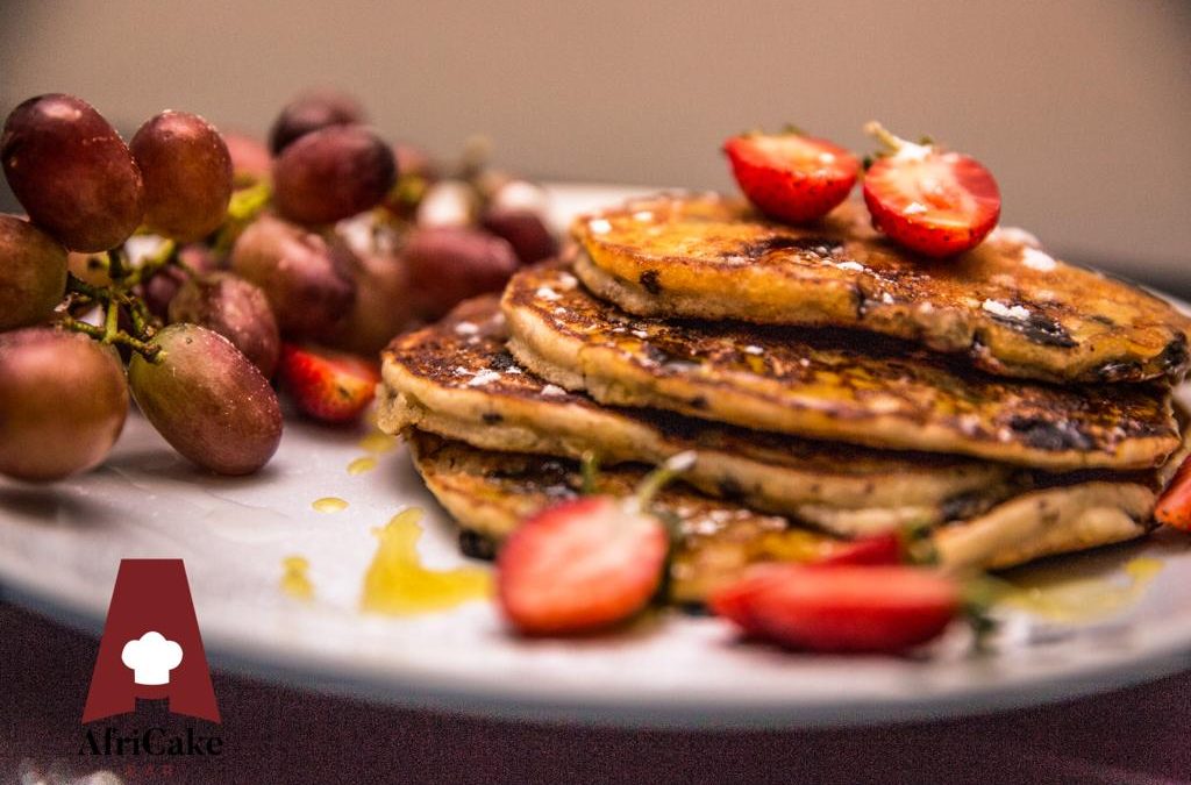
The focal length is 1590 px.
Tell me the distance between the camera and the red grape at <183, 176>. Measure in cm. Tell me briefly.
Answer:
Approximately 27.7 cm.
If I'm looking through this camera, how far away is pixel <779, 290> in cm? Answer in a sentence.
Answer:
Pixel <779, 290> sits about 26.0 cm away.
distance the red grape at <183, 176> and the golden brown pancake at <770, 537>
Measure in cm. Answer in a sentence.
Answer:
I get 12.1 cm.
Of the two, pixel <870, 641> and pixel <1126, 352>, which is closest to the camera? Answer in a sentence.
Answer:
Pixel <870, 641> is closest.
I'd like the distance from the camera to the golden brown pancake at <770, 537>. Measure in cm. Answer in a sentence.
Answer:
It's roughly 23.6 cm from the lens.
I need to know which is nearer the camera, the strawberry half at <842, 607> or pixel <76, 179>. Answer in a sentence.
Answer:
The closer one is the strawberry half at <842, 607>.
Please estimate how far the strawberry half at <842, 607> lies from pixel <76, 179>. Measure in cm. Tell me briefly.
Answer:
Roughly 13.8 cm in a straight line.
